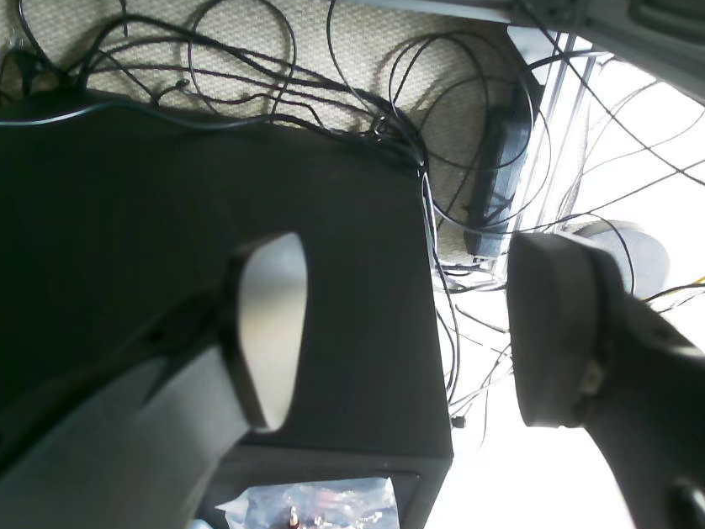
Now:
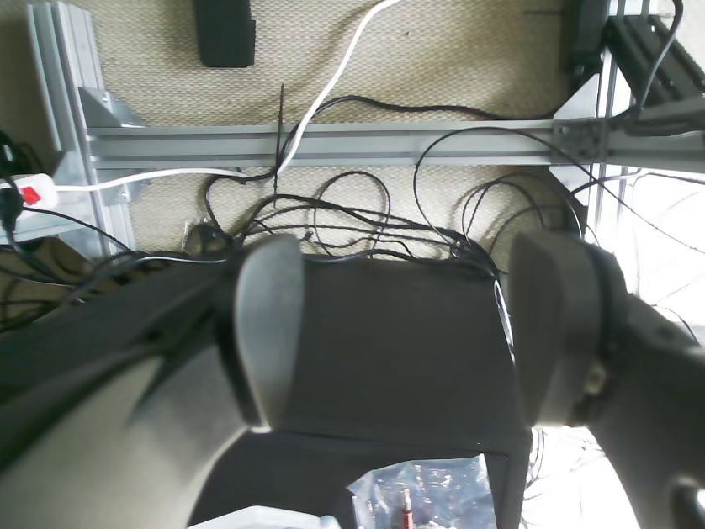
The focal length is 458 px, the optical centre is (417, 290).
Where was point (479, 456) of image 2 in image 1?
[386, 479]
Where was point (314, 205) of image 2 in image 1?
[187, 39]
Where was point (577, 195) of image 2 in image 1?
[535, 70]
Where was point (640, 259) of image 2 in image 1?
[588, 152]
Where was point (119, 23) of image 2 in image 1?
out of view
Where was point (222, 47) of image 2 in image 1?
out of view
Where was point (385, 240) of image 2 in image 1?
[289, 102]
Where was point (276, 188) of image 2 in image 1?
[125, 4]
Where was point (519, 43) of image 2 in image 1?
out of view
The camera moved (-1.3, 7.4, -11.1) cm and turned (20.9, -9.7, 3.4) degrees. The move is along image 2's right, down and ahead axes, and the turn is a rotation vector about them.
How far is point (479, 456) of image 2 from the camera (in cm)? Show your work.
In image 1: (386, 479)
Lens distortion: small
Without the rotation = (386, 479) rotated by (-20.9, 9.7, -3.4) degrees = (487, 724)
Parallax in y = 724 - 456 = 268 px
Pixels from centre = 724 - 290 = 434 px
Depth = (focal length · move down - pixels from centre · move ahead) / parallax = (458 · 7.4 - 434 · (-11.1)) / 268 = (3389.2 - (-4817.4)) / 268 = 8206.6 / 268 = 30.6 cm
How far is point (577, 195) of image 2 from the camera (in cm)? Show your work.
In image 1: (535, 70)
Lens distortion: small
Without the rotation = (535, 70) rotated by (-20.9, 9.7, -3.4) degrees = (598, 237)
Parallax in y = 237 - 195 = 42 px
Pixels from centre = 237 - 290 = -53 px
Depth = (focal length · move down - pixels from centre · move ahead) / parallax = (458 · 7.4 - (-53) · (-11.1)) / 42 = (3389.2 - 588.3) / 42 = 2800.9 / 42 = 66.7 cm
